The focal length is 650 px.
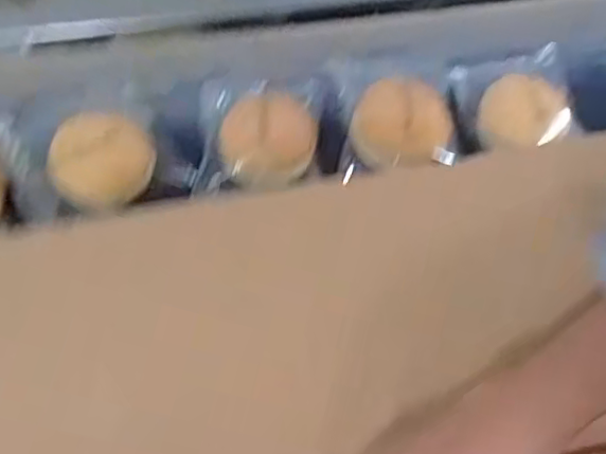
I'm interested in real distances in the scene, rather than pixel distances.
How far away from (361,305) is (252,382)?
0.080 m

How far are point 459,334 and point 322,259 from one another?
95 mm

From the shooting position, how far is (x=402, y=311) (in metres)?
0.392

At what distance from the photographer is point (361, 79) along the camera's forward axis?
0.725 meters

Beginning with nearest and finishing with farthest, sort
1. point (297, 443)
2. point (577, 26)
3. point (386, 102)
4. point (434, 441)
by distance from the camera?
point (434, 441), point (297, 443), point (386, 102), point (577, 26)

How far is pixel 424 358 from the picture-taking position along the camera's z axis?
385mm

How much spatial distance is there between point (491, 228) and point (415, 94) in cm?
31.2

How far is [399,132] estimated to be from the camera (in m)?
0.675

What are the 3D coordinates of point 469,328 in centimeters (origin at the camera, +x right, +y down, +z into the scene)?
(10.1, 6.1, 38.1)

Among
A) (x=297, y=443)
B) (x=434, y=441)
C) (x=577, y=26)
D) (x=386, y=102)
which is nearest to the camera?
(x=434, y=441)

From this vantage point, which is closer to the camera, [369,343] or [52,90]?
[369,343]

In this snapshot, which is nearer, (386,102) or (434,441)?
(434,441)

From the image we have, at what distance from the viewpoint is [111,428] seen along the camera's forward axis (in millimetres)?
372

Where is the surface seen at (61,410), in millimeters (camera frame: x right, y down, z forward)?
(-130, 102, 369)

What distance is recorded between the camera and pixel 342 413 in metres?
0.383

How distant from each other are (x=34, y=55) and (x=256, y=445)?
0.591m

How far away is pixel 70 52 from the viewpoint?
2.634 feet

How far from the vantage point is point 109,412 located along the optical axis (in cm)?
37.5

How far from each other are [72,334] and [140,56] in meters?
0.477

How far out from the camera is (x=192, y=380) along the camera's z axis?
389 mm

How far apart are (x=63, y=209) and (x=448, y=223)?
16.99 inches

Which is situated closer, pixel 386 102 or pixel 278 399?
pixel 278 399

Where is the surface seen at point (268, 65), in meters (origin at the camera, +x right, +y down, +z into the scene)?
(-0.032, -0.167, 0.742)
